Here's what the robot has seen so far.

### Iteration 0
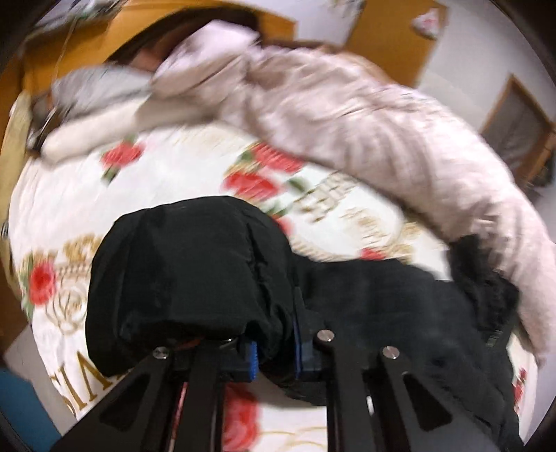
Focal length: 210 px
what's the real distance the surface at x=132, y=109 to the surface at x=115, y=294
~418 mm
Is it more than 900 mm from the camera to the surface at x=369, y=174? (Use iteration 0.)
no

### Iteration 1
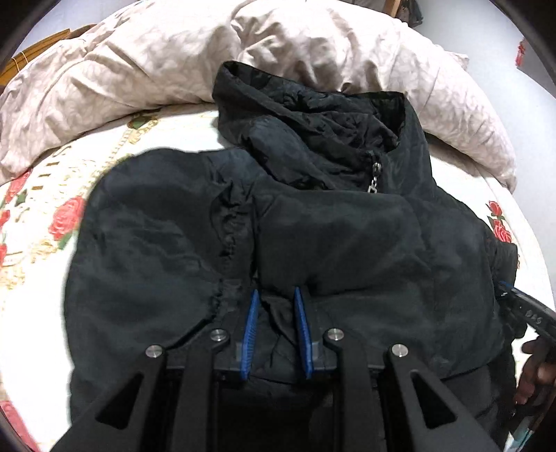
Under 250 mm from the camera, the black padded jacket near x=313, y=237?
yes
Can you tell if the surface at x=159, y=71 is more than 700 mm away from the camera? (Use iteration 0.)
no
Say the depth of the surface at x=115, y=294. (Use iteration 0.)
~87 mm

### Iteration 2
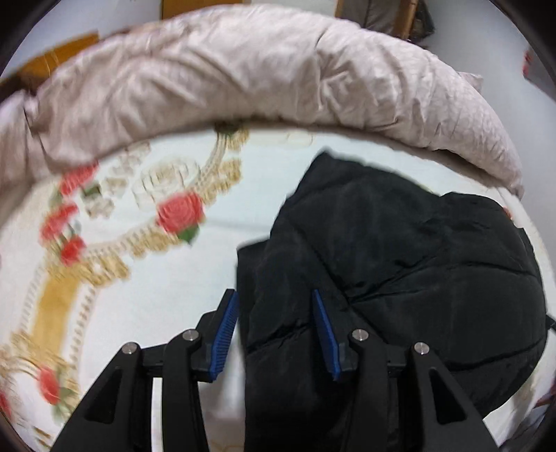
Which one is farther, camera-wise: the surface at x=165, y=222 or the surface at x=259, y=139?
the surface at x=259, y=139
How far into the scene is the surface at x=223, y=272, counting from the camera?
~205 mm
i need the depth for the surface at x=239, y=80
~281 mm
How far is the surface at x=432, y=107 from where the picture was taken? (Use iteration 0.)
~325 mm
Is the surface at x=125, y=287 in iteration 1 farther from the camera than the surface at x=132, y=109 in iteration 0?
no
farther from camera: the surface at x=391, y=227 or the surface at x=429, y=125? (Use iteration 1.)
the surface at x=429, y=125
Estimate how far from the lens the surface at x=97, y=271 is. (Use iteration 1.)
~89 mm
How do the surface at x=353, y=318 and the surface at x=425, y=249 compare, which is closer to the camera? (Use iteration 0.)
the surface at x=353, y=318
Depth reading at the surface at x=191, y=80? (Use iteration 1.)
~241 mm
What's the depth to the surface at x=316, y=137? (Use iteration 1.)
~190 mm
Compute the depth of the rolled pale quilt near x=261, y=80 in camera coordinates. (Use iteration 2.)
~286 mm
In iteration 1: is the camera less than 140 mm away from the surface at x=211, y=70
no
